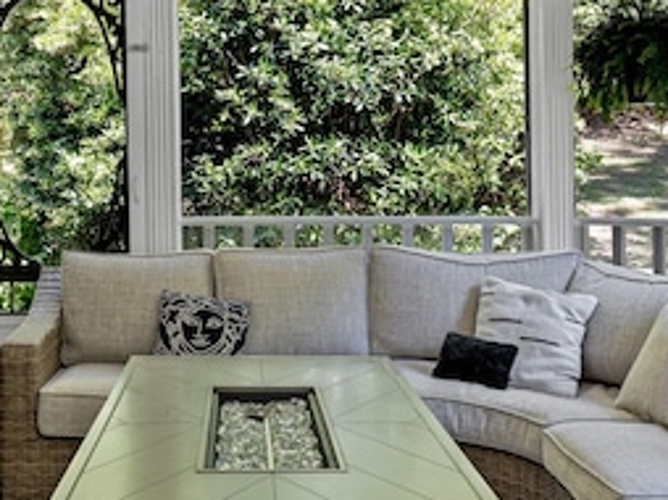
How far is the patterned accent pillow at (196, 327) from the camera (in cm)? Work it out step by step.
Edge pixels: (156, 323), (249, 323)
True size ~ 37.6 cm
Size in the image = 249 - 156 = 93 px
Focal length ~ 980 px
Depth = focal length * true size / size in the image = 980 * 37.6 / 93 = 396.2 cm
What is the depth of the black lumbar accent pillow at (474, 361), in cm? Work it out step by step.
Edge pixels: (438, 353), (512, 369)
True size ~ 28.5 cm
Size in the image = sqrt((512 - 438)**2 + (369 - 353)**2) = 76 px
Depth = focal length * true size / size in the image = 980 * 28.5 / 76 = 367.5 cm
